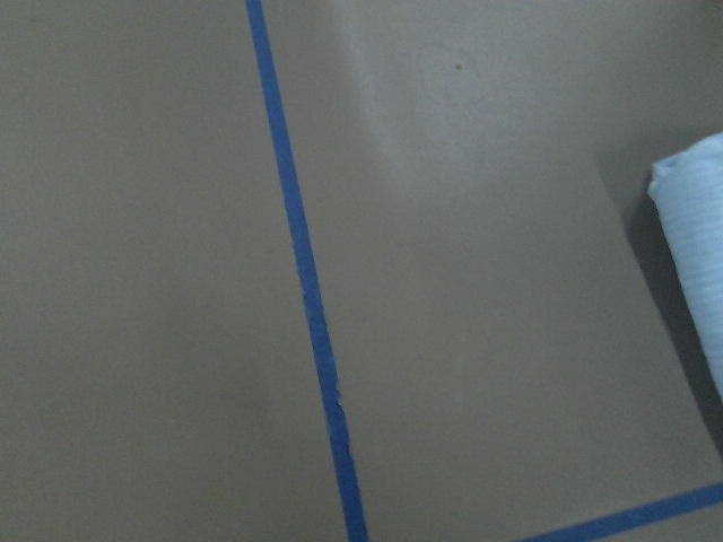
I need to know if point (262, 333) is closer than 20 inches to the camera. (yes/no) Yes.
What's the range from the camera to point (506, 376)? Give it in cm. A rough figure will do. 29 centimetres.
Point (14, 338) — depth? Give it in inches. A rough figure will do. 11 inches.
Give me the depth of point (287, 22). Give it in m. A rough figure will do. 0.34 metres.
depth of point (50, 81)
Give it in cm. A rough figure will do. 31 centimetres.
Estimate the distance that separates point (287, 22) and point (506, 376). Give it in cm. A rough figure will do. 26 centimetres.
